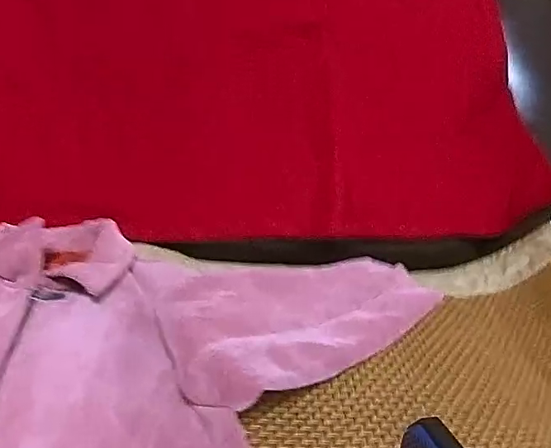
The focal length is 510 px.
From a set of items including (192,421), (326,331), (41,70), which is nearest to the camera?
(192,421)

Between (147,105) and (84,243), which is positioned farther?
(147,105)

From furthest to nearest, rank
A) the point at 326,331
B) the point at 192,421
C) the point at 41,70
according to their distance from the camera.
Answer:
the point at 41,70
the point at 326,331
the point at 192,421

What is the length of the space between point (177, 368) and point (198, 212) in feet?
0.935

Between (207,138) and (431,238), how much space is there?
32.1 centimetres

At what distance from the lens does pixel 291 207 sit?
63.6 cm

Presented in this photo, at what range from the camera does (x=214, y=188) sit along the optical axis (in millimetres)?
633

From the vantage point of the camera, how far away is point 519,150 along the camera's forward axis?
73.0 cm

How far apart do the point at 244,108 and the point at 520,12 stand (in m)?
0.610

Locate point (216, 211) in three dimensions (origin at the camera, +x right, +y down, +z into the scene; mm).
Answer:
(-73, -16, 628)

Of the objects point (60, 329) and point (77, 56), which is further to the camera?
point (77, 56)

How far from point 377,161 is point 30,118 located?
46.9 centimetres

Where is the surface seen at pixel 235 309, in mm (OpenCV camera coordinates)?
(-33, 73, 431)

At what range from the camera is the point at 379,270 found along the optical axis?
1.920 ft

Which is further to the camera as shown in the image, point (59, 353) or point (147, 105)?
point (147, 105)

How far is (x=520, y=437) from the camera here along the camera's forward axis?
37.9 cm

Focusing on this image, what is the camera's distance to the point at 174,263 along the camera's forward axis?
0.574m

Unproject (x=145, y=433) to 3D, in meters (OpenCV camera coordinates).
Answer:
(-0.090, 0.150, 0.335)

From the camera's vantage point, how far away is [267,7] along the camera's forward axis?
2.223 ft

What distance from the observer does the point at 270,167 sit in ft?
2.109

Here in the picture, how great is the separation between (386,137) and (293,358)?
39.3 cm

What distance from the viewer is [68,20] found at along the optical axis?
2.117ft

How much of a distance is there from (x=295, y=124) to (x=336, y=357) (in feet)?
1.108
